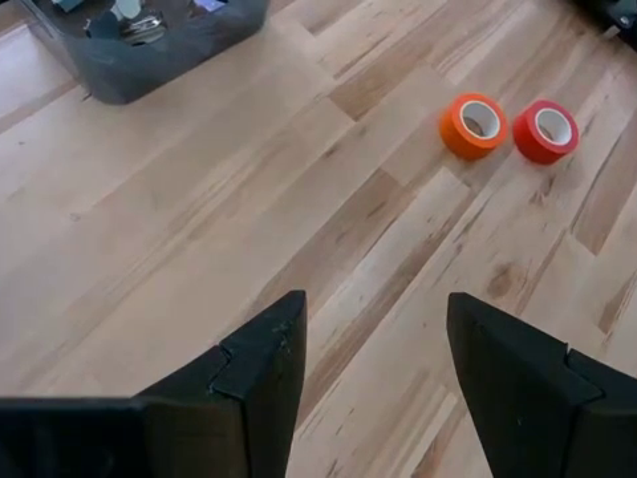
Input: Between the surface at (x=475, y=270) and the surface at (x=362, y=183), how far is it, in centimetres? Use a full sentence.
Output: The segment joining the surface at (x=362, y=183) and the surface at (x=475, y=270) has a length of 13.0 cm.
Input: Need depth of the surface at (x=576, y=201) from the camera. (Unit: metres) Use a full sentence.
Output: Along the camera's viewing axis, the surface at (x=576, y=201) is 0.439 m out.
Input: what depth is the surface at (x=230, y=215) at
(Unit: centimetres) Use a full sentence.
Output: The surface at (x=230, y=215) lies at roughly 35.1 cm from the camera.
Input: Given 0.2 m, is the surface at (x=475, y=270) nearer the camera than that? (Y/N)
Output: N
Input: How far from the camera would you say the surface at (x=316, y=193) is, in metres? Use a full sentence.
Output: The distance between the lens and the surface at (x=316, y=193) is 0.374 m.
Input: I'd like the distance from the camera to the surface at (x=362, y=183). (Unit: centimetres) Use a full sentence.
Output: The range from the camera to the surface at (x=362, y=183) is 38.8 cm.
